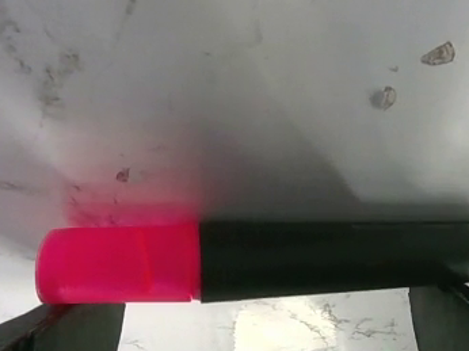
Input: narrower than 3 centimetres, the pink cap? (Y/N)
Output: Y.
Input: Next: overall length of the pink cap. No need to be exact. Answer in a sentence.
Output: In real life, the pink cap is about 3 centimetres long.
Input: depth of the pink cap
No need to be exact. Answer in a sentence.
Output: The depth of the pink cap is 11 centimetres.
